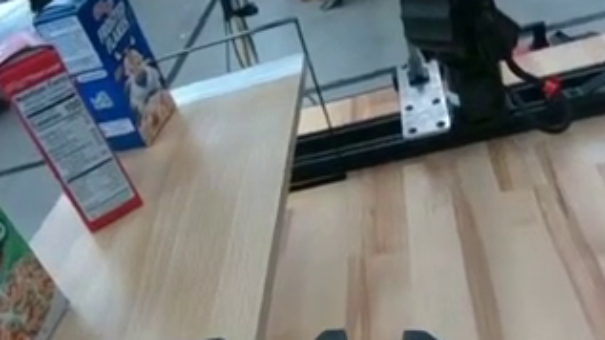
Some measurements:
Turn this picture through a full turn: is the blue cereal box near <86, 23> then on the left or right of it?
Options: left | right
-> left
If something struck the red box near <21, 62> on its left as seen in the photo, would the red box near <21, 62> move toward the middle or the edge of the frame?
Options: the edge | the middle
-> the middle
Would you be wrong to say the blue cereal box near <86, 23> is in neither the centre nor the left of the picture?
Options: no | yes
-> yes
